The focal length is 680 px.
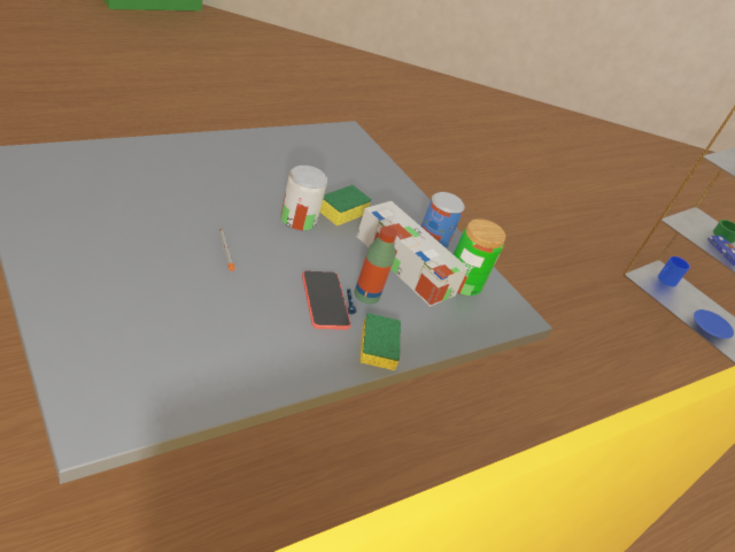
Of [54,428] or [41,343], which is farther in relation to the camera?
[41,343]

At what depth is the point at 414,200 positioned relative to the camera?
1.527 m

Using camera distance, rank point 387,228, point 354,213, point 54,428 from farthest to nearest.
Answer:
point 354,213, point 387,228, point 54,428

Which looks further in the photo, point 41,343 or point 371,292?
point 371,292

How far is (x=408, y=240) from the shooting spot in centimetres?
127.9

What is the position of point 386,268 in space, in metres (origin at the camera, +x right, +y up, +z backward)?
(0.033, 0.013, -1.178)

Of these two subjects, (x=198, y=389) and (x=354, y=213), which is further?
(x=354, y=213)

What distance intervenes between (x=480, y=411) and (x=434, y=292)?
1070mm

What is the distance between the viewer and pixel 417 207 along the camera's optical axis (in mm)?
1509

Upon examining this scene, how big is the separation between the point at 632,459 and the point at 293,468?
1.226 m

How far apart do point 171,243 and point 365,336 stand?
397 mm

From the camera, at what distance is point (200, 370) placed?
3.329ft

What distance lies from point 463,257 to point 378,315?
0.213 meters

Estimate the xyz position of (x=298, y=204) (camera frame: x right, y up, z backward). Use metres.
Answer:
(-0.132, 0.137, -1.293)

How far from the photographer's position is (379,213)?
132.4 centimetres

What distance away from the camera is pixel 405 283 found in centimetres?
129.7

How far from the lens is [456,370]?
2.317 metres

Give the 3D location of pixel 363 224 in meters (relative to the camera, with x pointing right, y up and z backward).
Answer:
(-0.008, 0.101, -1.344)

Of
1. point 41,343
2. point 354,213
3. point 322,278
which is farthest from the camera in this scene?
point 354,213

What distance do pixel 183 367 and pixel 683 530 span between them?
1.711 meters

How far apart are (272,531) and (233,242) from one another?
2.760 ft

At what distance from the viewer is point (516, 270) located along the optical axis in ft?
9.339

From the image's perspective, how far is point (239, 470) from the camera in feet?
5.953
